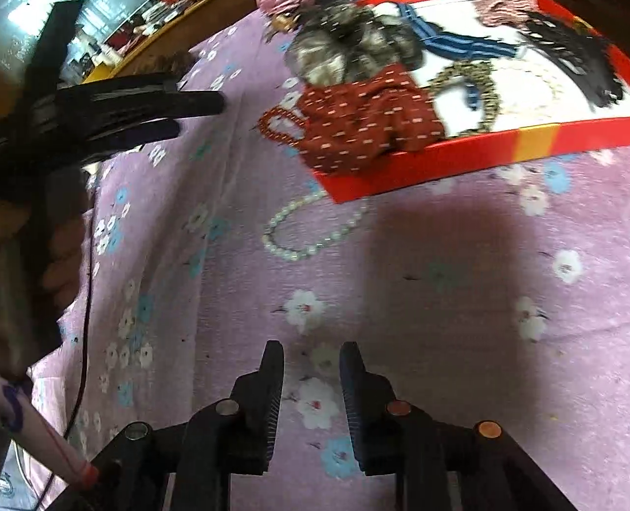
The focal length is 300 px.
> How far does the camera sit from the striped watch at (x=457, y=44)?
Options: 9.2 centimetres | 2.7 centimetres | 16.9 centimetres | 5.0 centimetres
16.9 centimetres
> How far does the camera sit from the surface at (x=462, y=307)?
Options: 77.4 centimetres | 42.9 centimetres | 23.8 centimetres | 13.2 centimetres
13.2 centimetres
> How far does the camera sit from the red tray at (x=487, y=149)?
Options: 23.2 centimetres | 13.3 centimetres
13.3 centimetres
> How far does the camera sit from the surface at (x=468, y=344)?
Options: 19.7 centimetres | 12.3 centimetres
12.3 centimetres
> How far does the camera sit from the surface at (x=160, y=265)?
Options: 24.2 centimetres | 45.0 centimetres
24.2 centimetres
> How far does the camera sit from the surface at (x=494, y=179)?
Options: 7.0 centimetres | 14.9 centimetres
14.9 centimetres
